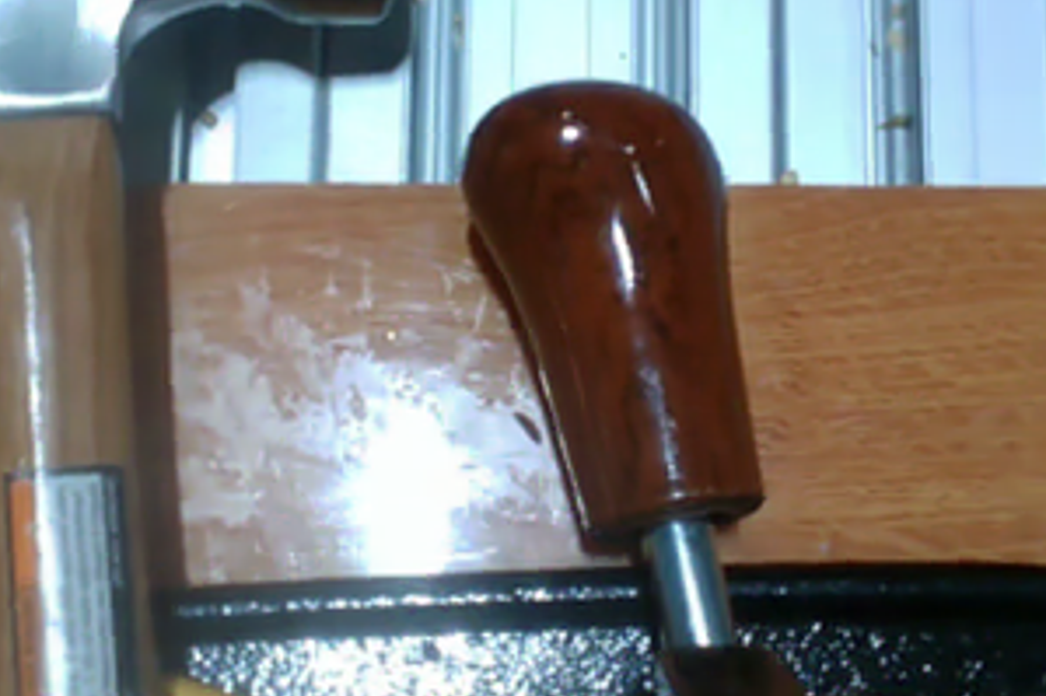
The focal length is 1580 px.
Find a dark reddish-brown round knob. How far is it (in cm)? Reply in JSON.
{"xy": [592, 176], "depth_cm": 25.2}
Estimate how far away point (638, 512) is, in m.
0.245
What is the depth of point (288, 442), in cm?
29.7
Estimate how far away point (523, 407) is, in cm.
29.8
